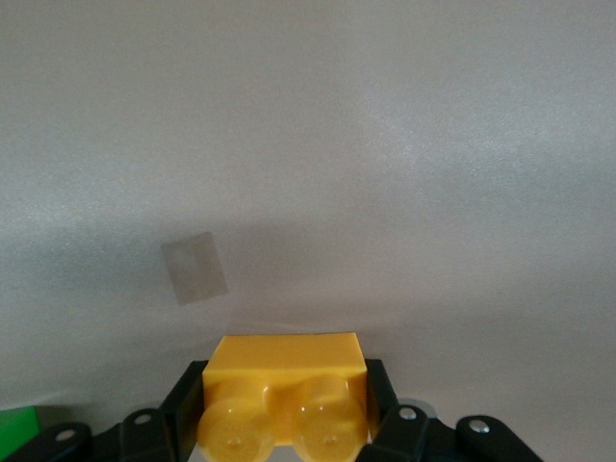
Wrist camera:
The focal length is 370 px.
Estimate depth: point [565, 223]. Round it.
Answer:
17 centimetres
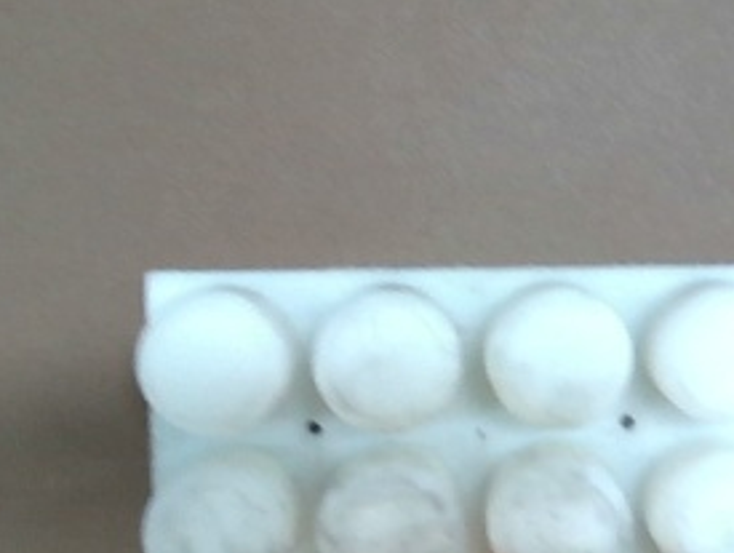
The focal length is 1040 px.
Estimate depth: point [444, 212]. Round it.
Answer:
21 centimetres
